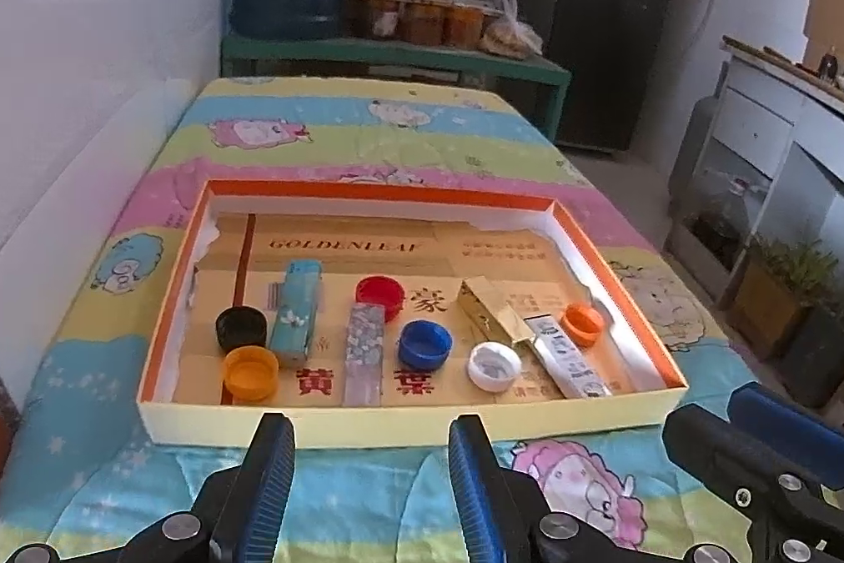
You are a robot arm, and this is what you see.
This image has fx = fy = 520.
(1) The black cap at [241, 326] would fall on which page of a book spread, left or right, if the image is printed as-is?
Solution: left
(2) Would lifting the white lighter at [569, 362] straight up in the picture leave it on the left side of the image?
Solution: no
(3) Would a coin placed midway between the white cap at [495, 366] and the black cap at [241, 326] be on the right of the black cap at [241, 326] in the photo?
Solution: yes
